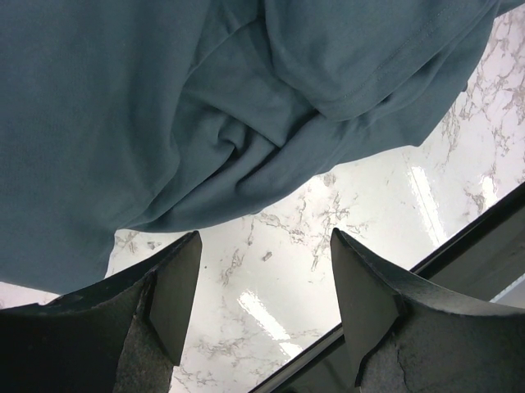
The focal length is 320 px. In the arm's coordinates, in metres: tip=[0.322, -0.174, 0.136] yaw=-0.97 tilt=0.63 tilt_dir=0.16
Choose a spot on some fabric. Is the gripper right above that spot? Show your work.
Fabric: pixel (156, 115)
Where the gripper would land: (223, 179)
Offset right in the image ≈ -0.045 m
Offset up in the image ≈ 0.050 m
Image right, in the arm's axes = (cos(yaw), sin(yaw)) = (cos(-0.97), sin(-0.97)) = (0.565, -0.825)
Image up, in the arm's axes = (-sin(yaw), cos(yaw)) = (0.825, 0.565)
Move = offset right * image right + offset up * image up = -0.045 * (0.565, -0.825) + 0.050 * (0.825, 0.565) = (0.016, 0.065) m
Target = tip + move = (0.322, -0.174) + (0.016, 0.065) = (0.338, -0.109) m
Distance to move = sqrt(0.016^2 + 0.065^2) = 0.067 m
Lined up (within 0.02 m)? 0.067 >= 0.02, so no
